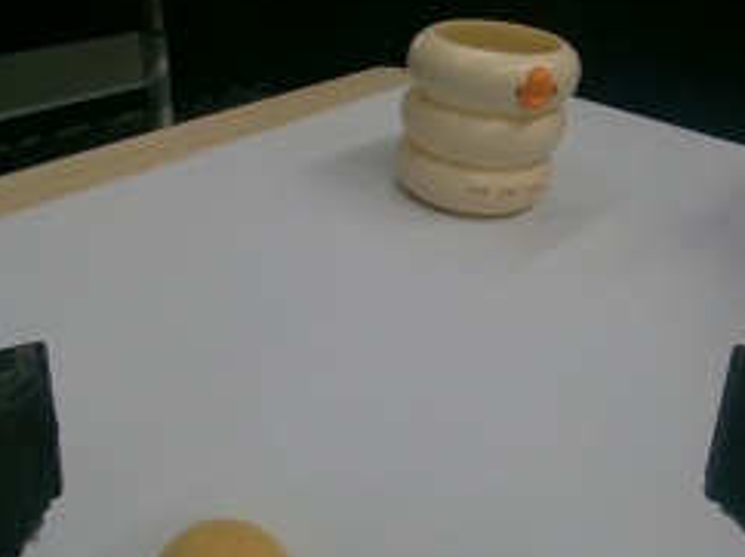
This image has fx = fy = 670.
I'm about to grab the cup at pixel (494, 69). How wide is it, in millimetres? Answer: approximately 100 mm
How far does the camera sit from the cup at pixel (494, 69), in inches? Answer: approximately 14.4 in
